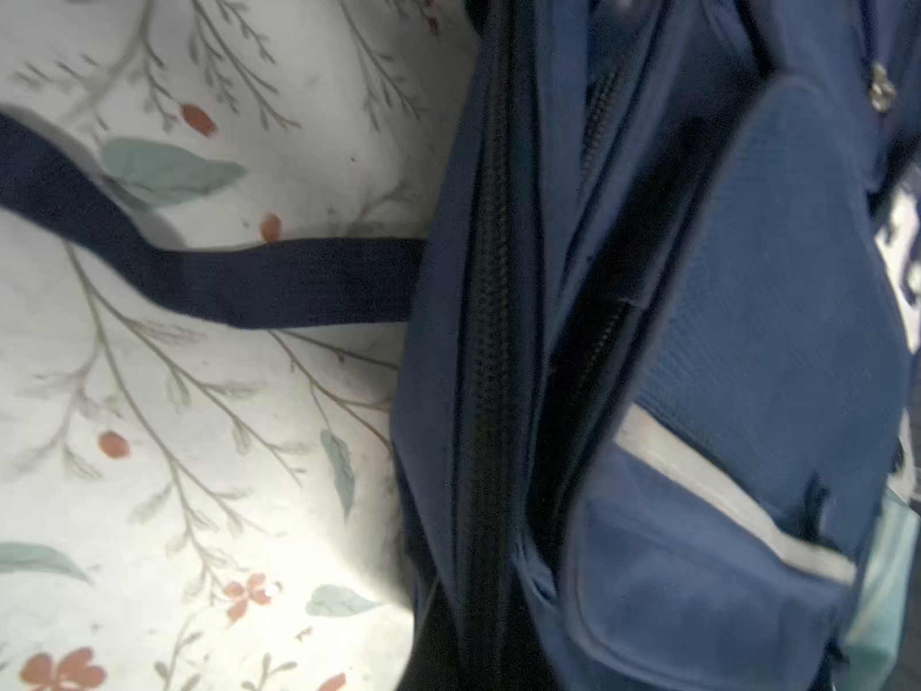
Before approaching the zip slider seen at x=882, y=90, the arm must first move 7 in right and 4 in up.
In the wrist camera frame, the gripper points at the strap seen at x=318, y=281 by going up.
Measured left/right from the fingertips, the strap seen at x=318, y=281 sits 2 in left.
